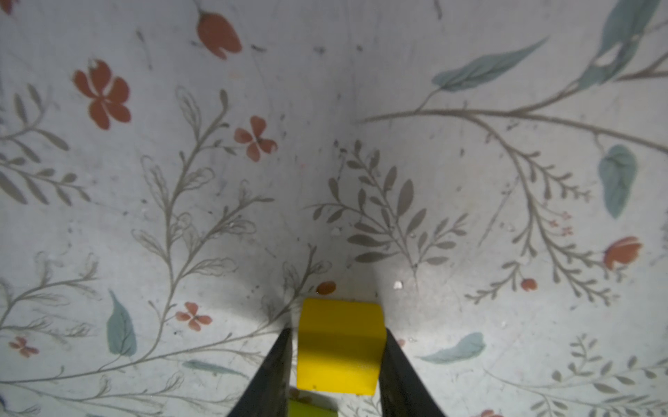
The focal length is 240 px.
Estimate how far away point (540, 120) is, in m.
0.07
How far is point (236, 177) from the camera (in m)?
0.08
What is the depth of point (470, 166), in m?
0.07
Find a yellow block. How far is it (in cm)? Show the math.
Location: (342, 339)
Edge pixels: (297, 343), (383, 350)
Size in the image = sqrt((383 - 297)^2 + (350 - 343)^2) = 86 px
True size: about 3.0 cm
Distance = focal length * true size / size in the image = 240 * 3.0 / 86 = 8.4 cm
